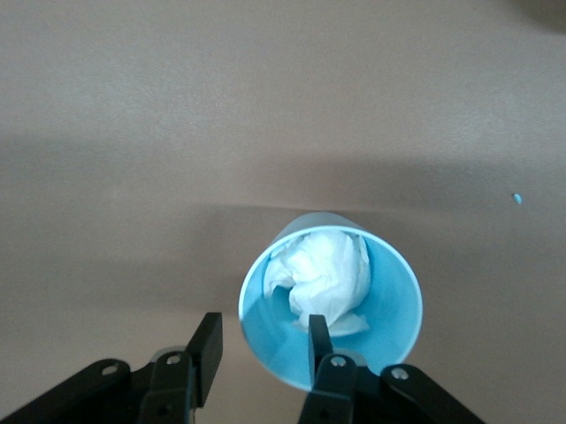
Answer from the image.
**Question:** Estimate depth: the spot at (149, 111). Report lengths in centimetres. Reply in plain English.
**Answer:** 20.8 centimeters, roughly.

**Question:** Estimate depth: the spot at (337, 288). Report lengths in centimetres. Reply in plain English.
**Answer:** 18.8 centimeters, roughly.

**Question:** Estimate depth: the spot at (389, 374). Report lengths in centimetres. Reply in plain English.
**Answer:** 10.9 centimeters, roughly.

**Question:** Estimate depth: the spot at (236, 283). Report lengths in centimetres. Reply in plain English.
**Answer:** 23.1 centimeters, roughly.

